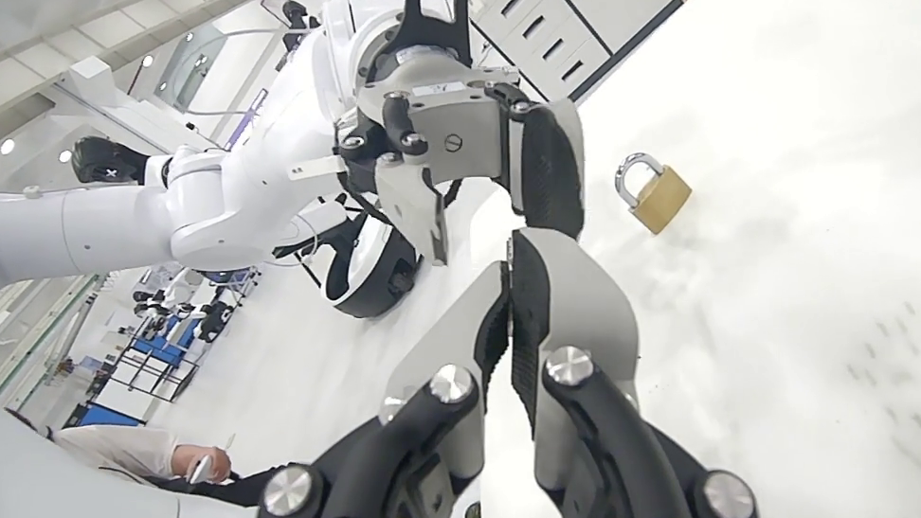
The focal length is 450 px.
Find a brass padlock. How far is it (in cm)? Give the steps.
Position in the image: (659, 197)
Opposite edges: (629, 208), (670, 168)
Apparent size = sqrt((670 - 629)**2 + (208 - 168)**2) = 57 px
Physical size ~ 4.2 cm
Depth = focal length * physical size / apparent size = 450 * 4.2 / 57 = 33.2 cm
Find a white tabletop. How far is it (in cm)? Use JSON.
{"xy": [875, 67], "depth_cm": 27.4}
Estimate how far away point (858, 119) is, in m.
0.266
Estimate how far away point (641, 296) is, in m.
0.332
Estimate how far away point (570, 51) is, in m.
2.130
